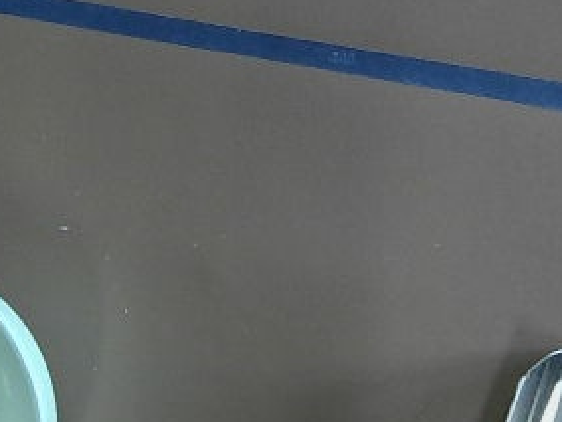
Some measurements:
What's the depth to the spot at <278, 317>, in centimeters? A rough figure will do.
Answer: 35
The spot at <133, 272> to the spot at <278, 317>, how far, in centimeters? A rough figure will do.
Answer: 6
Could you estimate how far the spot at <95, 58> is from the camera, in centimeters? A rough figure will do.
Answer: 36
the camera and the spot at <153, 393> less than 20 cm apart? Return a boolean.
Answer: false
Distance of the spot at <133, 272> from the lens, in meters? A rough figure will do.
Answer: 0.36
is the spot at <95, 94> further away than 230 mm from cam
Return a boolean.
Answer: true
